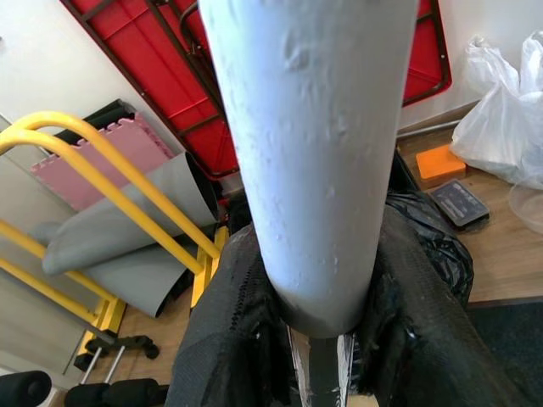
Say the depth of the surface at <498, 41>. It's roughly 912 millimetres from the lens.
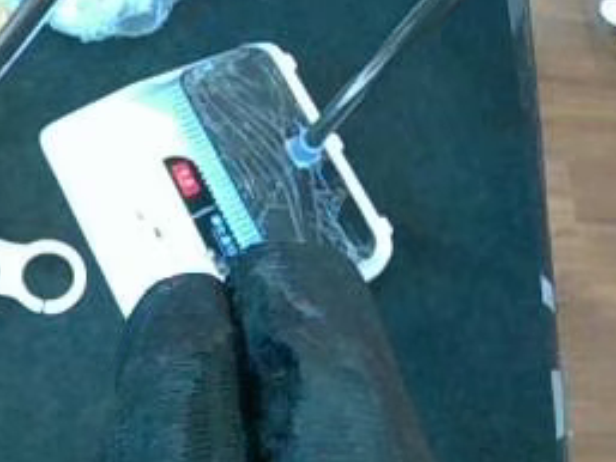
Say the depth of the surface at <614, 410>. It's roughly 972 millimetres from the lens.
